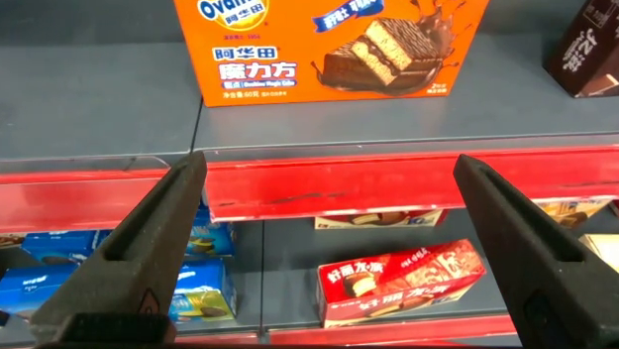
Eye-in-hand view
Q: Determine whether the orange box at [331, 45] or point [130, 23] is closer to the camera.
A: orange box at [331, 45]
Q: how far is point [263, 98] from the orange box at [331, 45] in real life
Measure in meters. No need to be exact. Leave out the unit.
A: 0.06
Q: How much further from the lens than point [158, 294] is point [478, 102] in meters? No need to be exact. Leave out the unit.
A: 0.15
Q: Which is the far one, point [377, 284] or point [263, 98]?
A: point [377, 284]
Q: If I drew a straight line from point [509, 191] to point [84, 106], how long would it be in meters? No need to be exact. Leave out the unit.
A: 0.26
Q: i need the depth for point [509, 191]
Measure in meters. No need to be exact. Leave out the unit.
A: 0.10
Q: how far is it point [158, 294] to point [478, 102]
Measure in meters. No need to be exact. Leave out the unit.
A: 0.23
